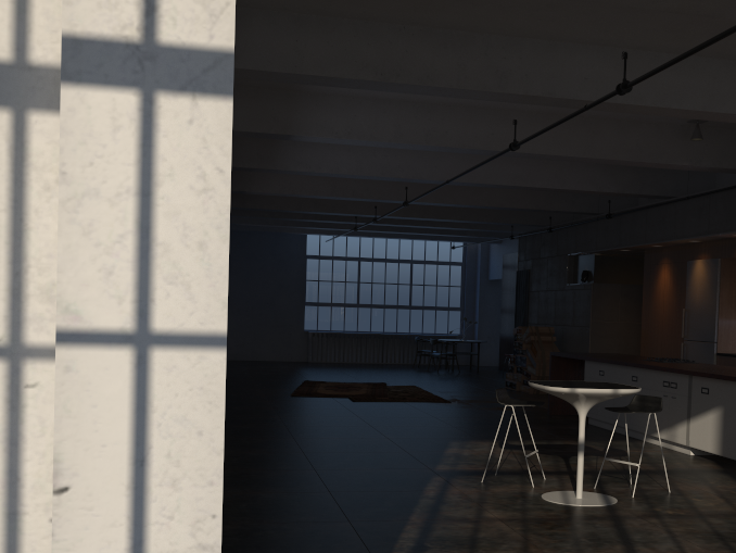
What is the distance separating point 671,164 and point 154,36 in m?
10.6

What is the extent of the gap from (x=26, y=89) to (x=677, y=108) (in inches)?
294

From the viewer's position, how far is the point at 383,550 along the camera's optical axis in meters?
5.92

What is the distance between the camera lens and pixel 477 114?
11597 millimetres

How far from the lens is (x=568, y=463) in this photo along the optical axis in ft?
31.6

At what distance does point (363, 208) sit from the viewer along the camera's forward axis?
65.9 feet

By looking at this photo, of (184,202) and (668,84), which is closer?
(184,202)

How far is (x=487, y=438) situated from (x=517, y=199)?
7207 millimetres

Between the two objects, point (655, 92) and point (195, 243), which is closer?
point (195, 243)

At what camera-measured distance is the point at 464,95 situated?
8791 mm

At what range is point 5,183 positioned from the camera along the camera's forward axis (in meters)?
2.50

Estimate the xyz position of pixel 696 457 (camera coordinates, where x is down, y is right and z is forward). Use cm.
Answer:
(198, 360, 1020)

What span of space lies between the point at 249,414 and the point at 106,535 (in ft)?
36.6

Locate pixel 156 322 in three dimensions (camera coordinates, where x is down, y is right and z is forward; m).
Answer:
(0.11, -0.52, 2.42)

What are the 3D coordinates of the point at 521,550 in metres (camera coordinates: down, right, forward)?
(1.74, 0.98, 5.97)

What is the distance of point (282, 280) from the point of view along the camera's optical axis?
27.1 metres

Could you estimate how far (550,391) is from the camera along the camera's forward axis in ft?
24.5

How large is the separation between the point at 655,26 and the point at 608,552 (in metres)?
4.52

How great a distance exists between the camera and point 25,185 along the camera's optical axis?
2.51 m

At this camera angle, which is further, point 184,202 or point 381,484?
point 381,484

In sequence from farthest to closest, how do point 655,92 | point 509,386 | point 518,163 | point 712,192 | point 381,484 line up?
point 509,386
point 518,163
point 712,192
point 655,92
point 381,484

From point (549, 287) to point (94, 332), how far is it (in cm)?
1774

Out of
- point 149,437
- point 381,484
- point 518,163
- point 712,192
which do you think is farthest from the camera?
point 518,163
